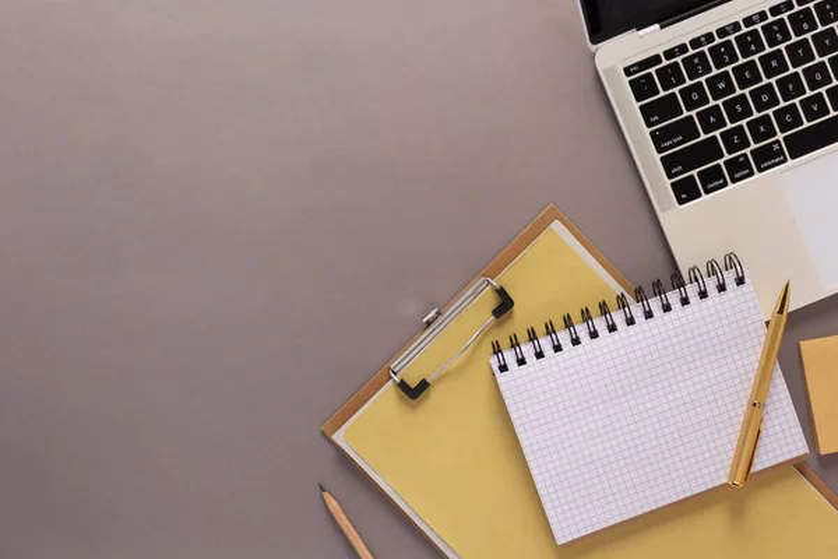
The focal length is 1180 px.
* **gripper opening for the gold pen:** 1 centimeter
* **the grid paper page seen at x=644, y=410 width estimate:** 18 centimeters
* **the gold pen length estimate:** 14 centimeters
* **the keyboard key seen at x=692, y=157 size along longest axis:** 4 centimeters
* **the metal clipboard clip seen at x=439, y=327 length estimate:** 10 centimeters
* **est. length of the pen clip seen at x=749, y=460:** 5 centimeters
